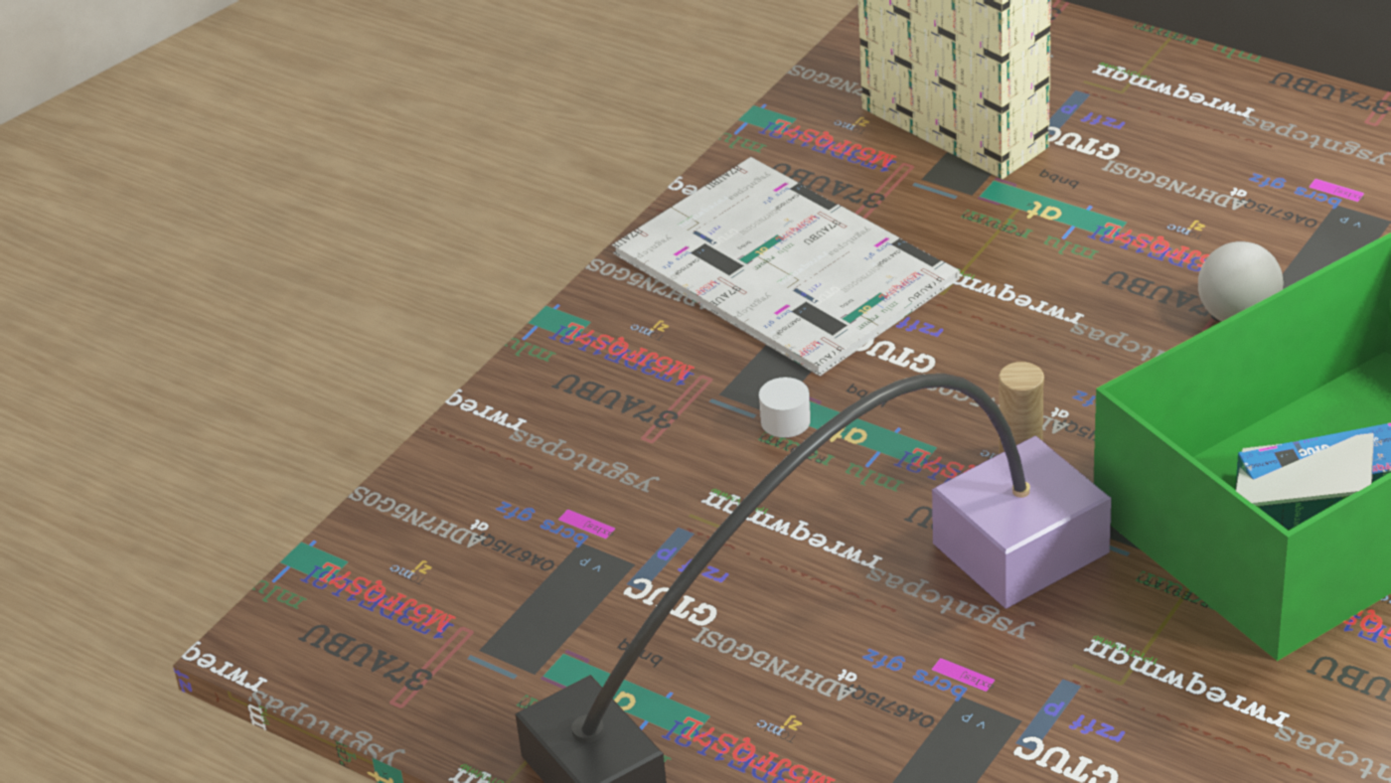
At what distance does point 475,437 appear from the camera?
2.32 meters

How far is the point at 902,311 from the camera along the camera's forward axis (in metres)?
2.40

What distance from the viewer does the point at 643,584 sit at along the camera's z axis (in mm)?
2182

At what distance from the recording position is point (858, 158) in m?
2.57

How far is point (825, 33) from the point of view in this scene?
4340mm

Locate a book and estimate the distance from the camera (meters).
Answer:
(786, 264), 2.447 meters

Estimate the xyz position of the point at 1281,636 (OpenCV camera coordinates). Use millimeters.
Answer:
(410, 172, 2065)

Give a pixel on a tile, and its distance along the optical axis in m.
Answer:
[1313,475], 2.143 m

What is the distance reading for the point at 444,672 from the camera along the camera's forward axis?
212.6cm

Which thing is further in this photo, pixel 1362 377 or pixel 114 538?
pixel 114 538

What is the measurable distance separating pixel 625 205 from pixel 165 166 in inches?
26.61

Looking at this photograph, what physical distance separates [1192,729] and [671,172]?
2.17m

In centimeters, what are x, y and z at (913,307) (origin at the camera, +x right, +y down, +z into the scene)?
(17.8, -6.9, 240.7)

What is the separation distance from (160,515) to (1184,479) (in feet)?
6.05

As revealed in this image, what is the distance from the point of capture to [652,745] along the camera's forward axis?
199.4cm

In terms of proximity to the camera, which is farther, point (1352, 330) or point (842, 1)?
point (842, 1)

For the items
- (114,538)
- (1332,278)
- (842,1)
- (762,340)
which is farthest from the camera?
(842,1)

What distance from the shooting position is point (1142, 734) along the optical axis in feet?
6.68

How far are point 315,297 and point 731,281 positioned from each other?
1.60 meters
